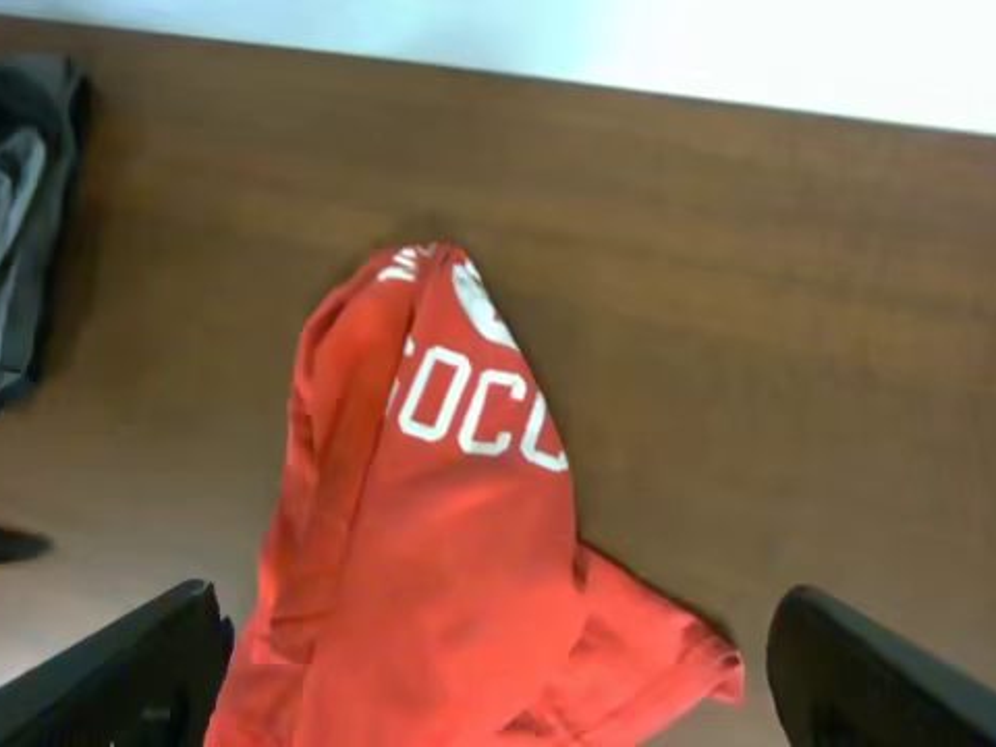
<question>Identify whether the fabric located at column 449, row 629 is left or right of the gripper in the image.</question>
<answer>left</answer>
<question>How much more forward travel do the fingers need to be level with the fabric located at column 449, row 629 in centimetres? Just the number.</question>
<answer>20.2</answer>
<question>camera view, up or down, to get the fingers pointed at the fabric located at column 449, row 629</question>
<answer>down</answer>
